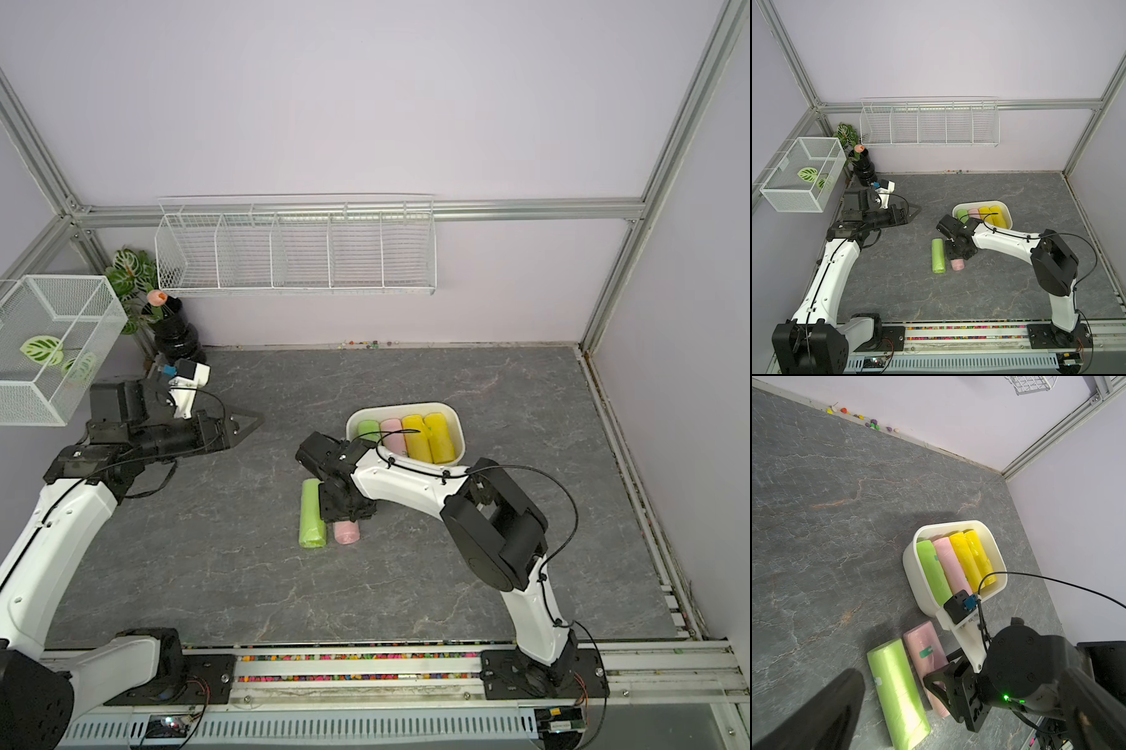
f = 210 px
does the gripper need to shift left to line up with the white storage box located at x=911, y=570 yes
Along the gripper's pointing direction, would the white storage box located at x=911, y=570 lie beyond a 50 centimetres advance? no
